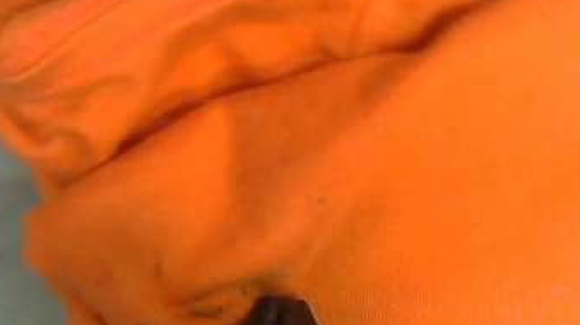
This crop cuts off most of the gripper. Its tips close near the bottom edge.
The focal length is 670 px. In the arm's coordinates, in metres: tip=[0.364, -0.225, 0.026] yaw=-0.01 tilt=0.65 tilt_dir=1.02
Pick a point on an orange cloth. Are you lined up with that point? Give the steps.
Orange cloth: at (534, 135)
Going straight down, the gripper lands at: (270, 302)
Gap right in the picture ~ 0.064 m
Gap up in the picture ~ 0.036 m
Picture right, in the arm's axes = (cos(yaw), sin(yaw)) = (cos(-0.01), sin(-0.01)) = (1.000, -0.010)
Picture up, in the arm's axes = (-sin(yaw), cos(yaw)) = (0.010, 1.000)
Move = gap right * picture right + gap up * picture up = 0.064 * (1.000, -0.010) + 0.036 * (0.010, 1.000) = (0.064, 0.035) m
Goal = tip + move = (0.364, -0.225) + (0.064, 0.035) = (0.428, -0.190) m
Distance to move = sqrt(0.064**2 + 0.035**2) = 0.073 m
Lined up (within 0.02 m)? 0.073 >= 0.02, so no
